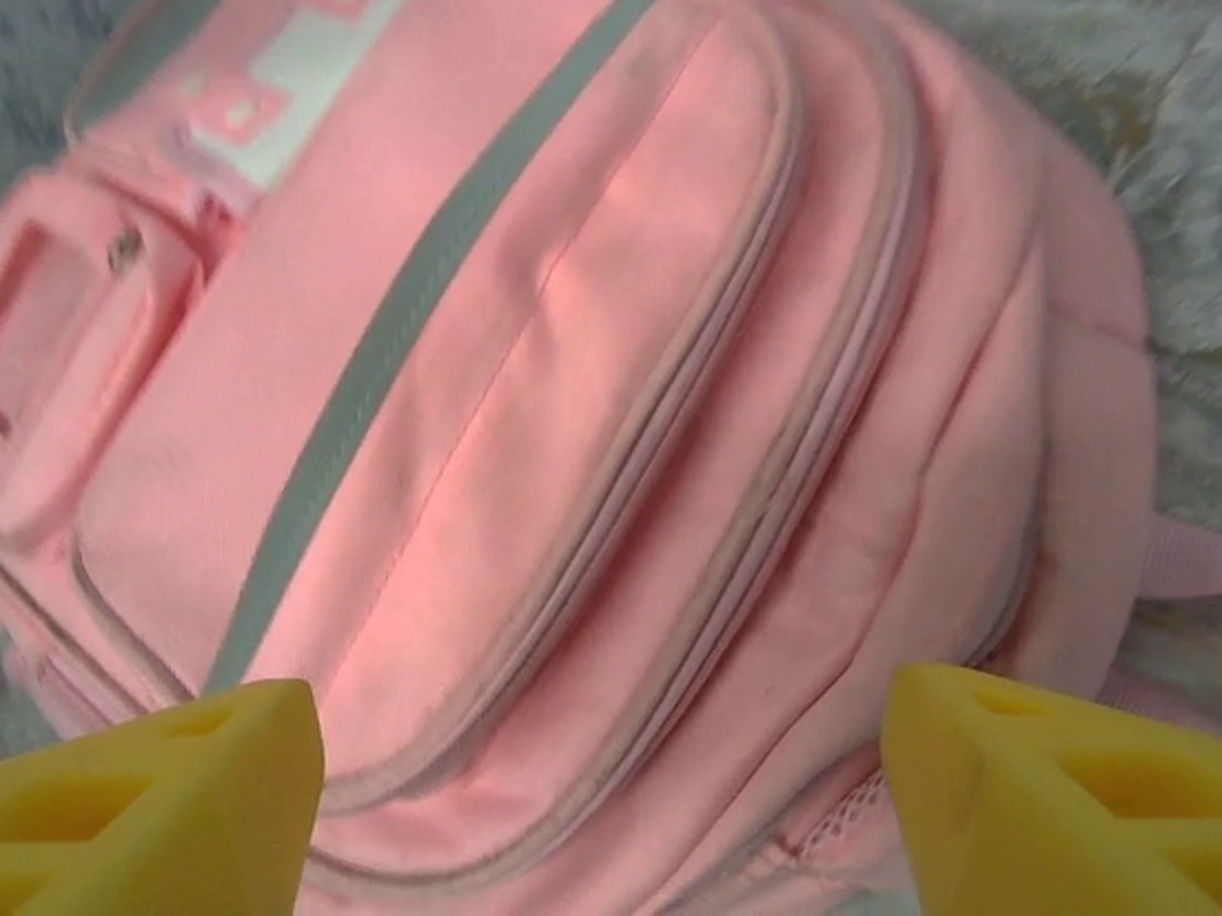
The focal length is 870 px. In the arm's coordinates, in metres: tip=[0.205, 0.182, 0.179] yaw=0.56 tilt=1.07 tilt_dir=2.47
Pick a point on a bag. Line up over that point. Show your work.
Bag: at (537, 327)
Where the gripper would land: (772, 762)
Error right in the image ≈ -0.037 m
Error up in the image ≈ 0.087 m
Image right, in the arm's axes = (cos(yaw), sin(yaw)) = (cos(0.56), sin(0.56)) = (0.847, 0.531)
Image up, in the arm's axes = (-sin(yaw), cos(yaw)) = (-0.531, 0.847)
Move = error right * image right + error up * image up = -0.037 * (0.847, 0.531) + 0.087 * (-0.531, 0.847) = (-0.078, 0.054) m
New position = tip + move = (0.205, 0.182) + (-0.078, 0.054) = (0.127, 0.236) m
Length of the move = sqrt((-0.078)^2 + 0.054^2) = 0.095 m
Lined up before moving (within 0.02 m)? 0.095 >= 0.02, so no
